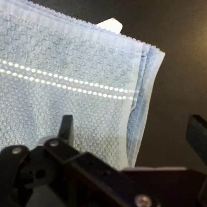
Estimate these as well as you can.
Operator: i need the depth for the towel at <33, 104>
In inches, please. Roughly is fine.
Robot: About 8 inches.
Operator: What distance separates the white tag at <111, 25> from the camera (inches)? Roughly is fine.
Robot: About 10 inches.
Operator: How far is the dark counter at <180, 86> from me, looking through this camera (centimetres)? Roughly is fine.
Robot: About 27 centimetres.
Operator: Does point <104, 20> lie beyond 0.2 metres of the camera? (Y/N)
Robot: Y.
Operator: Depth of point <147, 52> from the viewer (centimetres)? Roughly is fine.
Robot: About 24 centimetres.
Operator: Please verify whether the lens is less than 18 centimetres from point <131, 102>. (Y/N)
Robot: N.
